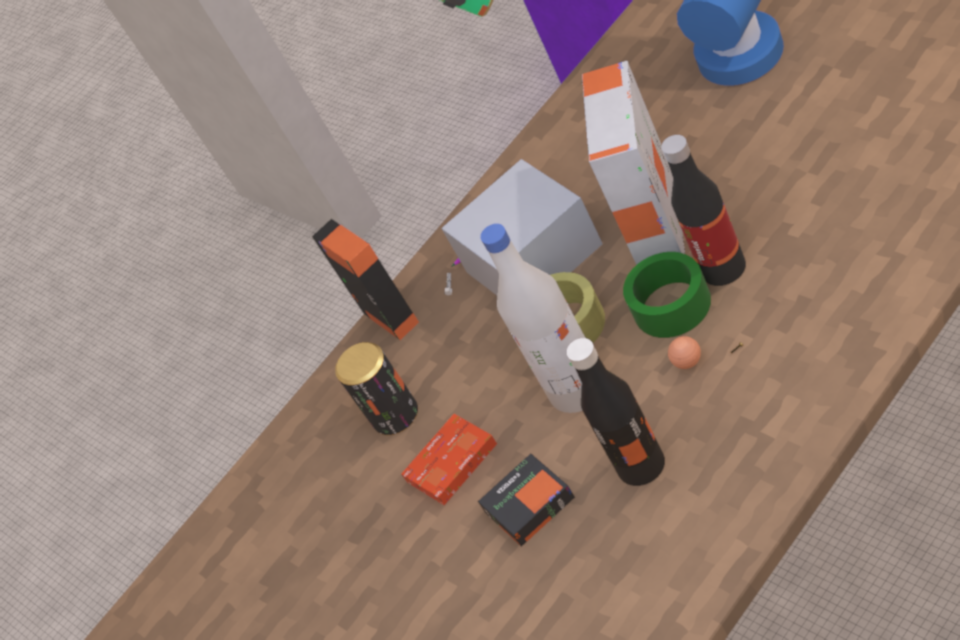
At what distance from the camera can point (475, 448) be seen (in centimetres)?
200.0

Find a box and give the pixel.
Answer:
(630, 162)

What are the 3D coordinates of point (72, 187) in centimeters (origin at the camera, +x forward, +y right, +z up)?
(418.4, -105.7, 34.4)

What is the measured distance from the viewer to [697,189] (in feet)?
6.338

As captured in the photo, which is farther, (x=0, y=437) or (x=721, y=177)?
(x=0, y=437)

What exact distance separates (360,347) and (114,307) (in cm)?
191.9

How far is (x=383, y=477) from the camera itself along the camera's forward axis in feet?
6.739

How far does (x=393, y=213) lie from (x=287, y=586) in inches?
69.16

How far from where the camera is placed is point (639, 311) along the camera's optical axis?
200.5 cm

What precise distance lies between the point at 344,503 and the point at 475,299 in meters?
0.340

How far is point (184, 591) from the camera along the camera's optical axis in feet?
6.751

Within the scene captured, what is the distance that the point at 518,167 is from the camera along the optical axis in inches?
85.77

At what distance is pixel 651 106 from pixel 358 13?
2039 mm

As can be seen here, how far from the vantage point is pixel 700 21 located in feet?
7.212

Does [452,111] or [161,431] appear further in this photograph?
[452,111]

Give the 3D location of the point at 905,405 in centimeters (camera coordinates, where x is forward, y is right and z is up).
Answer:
(284.7, 75.1, -15.1)

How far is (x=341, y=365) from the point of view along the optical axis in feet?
6.662

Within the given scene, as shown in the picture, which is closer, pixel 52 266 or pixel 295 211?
pixel 295 211
